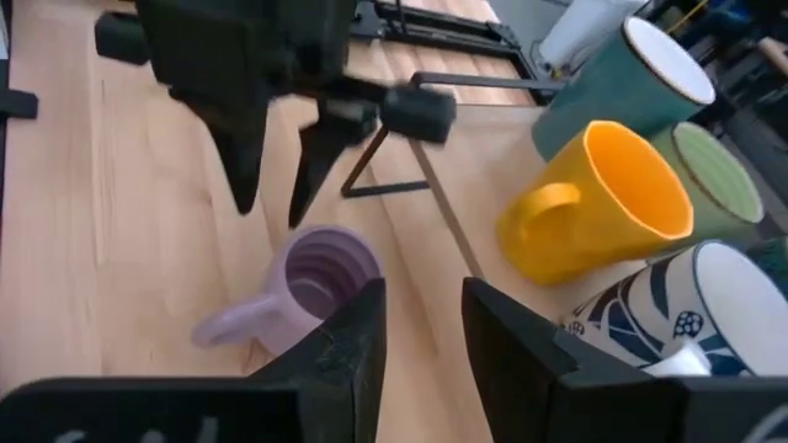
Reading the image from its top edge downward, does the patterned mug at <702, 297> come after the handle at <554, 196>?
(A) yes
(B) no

(A)

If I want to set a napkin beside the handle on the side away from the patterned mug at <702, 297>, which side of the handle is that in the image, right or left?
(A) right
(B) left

(B)

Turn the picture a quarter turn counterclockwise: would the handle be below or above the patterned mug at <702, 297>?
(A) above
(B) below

(B)

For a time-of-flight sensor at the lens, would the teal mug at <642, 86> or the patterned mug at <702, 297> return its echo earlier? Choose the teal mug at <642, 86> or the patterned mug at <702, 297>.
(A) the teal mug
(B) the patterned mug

(B)

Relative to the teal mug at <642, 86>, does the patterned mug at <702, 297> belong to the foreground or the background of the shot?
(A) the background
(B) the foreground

(B)

